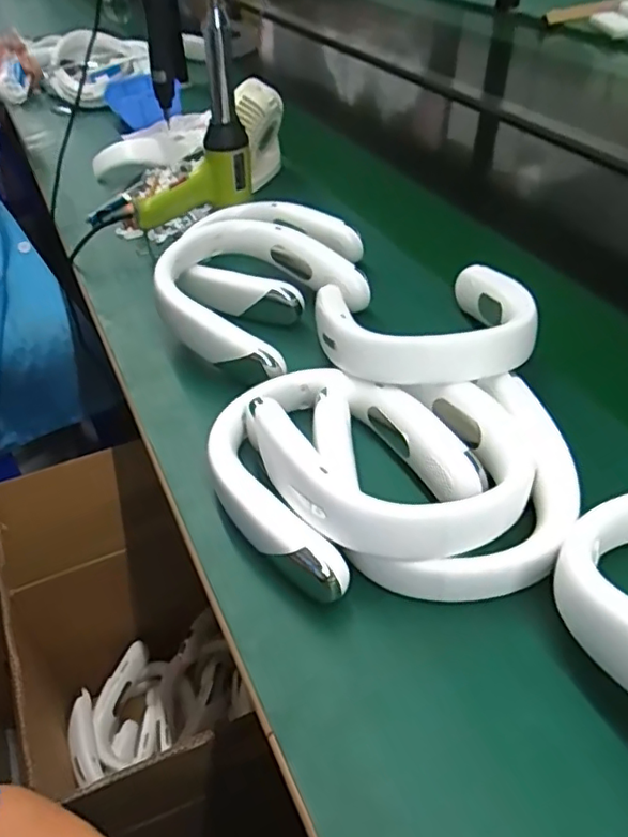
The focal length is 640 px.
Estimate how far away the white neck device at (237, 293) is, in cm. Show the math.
Opposite edges: (182, 344), (315, 239)
Real size ≈ 18.1 cm
Size in pixels = √((315 - 182)² + (344 - 239)²) = 169 px
Depth = focal length × real size / size in pixels = 640 × 18.1 / 169 = 68.5 cm
